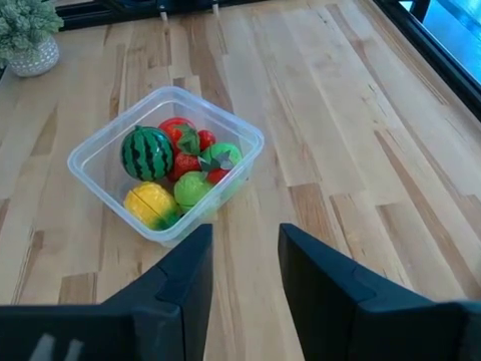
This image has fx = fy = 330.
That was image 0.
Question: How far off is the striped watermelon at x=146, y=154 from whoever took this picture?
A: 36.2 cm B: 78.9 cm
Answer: A

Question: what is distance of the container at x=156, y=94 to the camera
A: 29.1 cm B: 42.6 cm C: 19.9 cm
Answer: B

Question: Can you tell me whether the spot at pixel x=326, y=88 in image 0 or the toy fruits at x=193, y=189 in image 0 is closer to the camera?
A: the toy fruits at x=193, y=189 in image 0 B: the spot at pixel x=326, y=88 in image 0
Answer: A

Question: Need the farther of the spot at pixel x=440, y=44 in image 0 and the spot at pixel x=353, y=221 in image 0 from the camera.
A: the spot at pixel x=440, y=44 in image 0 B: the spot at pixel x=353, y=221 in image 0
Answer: A

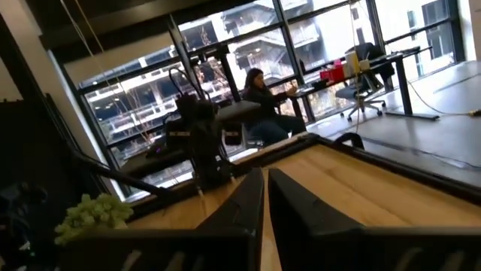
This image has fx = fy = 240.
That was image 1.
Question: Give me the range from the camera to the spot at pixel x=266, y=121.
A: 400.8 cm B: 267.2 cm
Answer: B

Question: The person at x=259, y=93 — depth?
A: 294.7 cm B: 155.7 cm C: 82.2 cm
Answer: A

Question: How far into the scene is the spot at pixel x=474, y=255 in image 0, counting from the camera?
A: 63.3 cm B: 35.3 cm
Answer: B

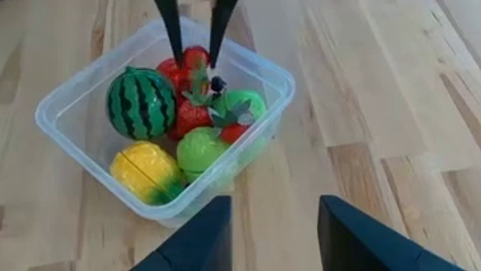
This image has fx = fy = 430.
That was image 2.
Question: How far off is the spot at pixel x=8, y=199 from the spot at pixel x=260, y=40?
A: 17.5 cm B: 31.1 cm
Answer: B

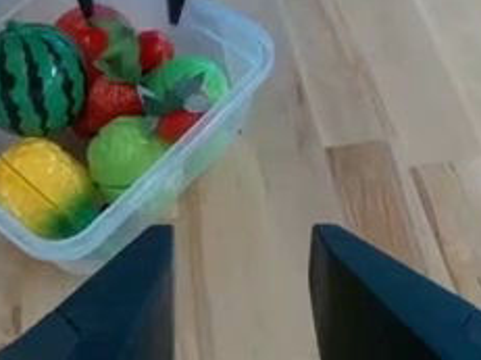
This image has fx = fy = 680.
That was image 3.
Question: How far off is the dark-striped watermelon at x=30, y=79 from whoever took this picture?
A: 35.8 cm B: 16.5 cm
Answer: A

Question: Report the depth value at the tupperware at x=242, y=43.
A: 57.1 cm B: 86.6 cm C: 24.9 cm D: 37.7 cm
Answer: D

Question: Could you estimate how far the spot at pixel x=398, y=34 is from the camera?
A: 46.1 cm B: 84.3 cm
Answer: A

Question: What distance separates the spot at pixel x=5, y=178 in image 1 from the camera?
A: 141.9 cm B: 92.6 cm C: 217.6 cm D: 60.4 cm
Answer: B

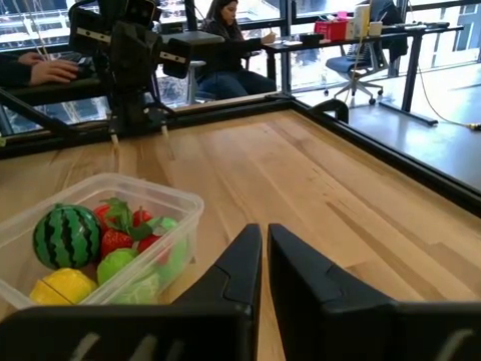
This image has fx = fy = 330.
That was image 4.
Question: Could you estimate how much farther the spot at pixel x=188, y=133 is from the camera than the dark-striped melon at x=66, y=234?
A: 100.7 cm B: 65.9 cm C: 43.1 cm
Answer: C

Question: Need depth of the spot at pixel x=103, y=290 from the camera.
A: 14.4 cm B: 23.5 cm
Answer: B

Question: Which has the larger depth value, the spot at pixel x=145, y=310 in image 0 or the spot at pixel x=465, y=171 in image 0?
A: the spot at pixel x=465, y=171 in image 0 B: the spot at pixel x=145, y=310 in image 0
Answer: A

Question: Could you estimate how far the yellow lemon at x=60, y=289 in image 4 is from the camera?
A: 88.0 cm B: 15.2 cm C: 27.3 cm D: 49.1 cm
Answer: C

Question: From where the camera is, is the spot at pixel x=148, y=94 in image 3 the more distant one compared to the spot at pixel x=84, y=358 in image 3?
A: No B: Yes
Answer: B

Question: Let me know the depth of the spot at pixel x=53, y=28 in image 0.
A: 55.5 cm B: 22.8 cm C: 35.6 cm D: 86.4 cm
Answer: A

